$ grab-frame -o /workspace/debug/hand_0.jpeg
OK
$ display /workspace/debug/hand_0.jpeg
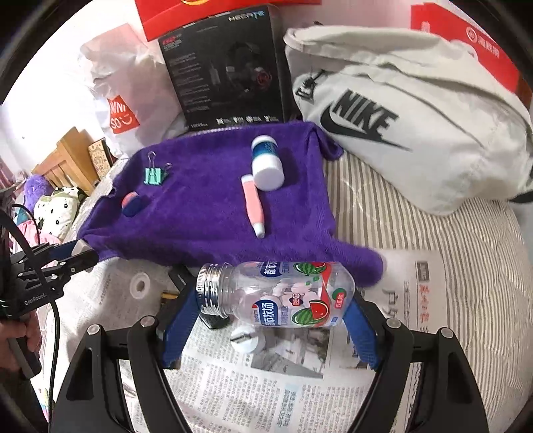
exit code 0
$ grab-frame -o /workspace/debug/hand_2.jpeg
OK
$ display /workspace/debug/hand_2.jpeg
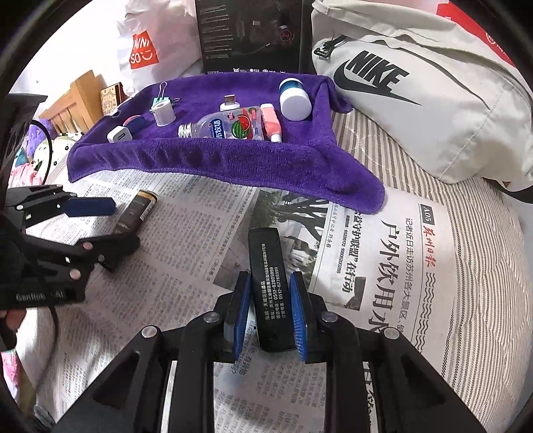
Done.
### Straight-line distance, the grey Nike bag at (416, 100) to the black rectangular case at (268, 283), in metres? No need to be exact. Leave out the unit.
0.23

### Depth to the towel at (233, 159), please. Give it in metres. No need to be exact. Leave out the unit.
0.15

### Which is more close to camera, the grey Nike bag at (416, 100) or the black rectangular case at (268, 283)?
black rectangular case

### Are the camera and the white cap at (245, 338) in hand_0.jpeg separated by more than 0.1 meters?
yes

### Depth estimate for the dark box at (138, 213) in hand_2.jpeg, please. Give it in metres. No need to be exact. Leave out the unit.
0.15

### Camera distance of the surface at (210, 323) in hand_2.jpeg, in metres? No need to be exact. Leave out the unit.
0.07

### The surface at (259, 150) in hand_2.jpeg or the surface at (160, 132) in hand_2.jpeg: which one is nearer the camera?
surface at (259, 150) in hand_2.jpeg

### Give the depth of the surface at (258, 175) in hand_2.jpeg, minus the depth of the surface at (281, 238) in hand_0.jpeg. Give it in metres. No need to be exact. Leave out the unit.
-0.04

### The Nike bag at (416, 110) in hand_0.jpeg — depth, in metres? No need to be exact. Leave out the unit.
0.14

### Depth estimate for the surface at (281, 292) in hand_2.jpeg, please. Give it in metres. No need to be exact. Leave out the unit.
0.11

